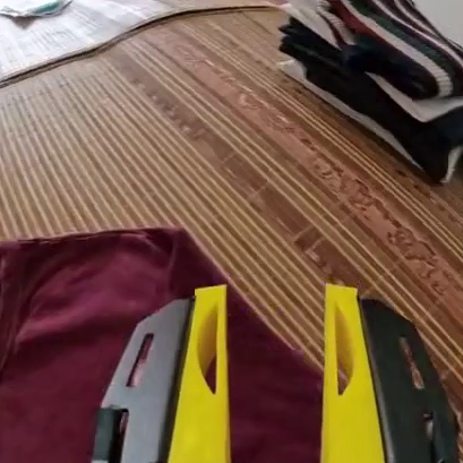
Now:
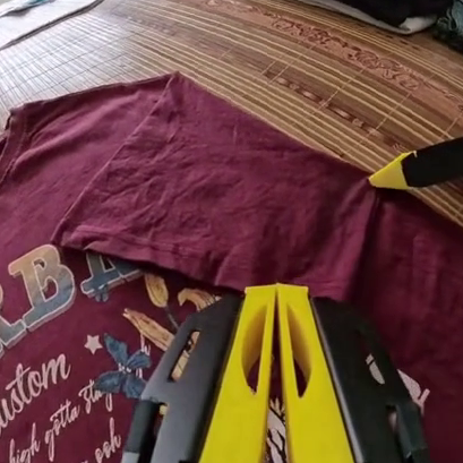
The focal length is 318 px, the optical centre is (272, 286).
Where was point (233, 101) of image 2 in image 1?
[263, 288]
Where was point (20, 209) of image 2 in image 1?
[37, 412]
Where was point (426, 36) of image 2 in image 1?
[457, 178]
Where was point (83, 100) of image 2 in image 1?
[89, 249]
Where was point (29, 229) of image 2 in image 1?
[54, 443]
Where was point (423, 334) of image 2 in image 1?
out of view
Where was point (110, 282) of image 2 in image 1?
out of view
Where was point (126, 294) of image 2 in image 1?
out of view
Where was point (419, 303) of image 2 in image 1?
out of view
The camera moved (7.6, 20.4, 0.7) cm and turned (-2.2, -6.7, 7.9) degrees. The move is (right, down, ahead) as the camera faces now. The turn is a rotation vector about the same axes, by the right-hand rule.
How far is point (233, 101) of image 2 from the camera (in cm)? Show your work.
In image 1: (263, 288)
Lens distortion: too large to triangulate
Depth by eye ≈ 33.7 cm
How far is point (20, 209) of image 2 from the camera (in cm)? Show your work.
In image 1: (37, 412)
Lens distortion: too large to triangulate
Depth by eye ≈ 24.4 cm
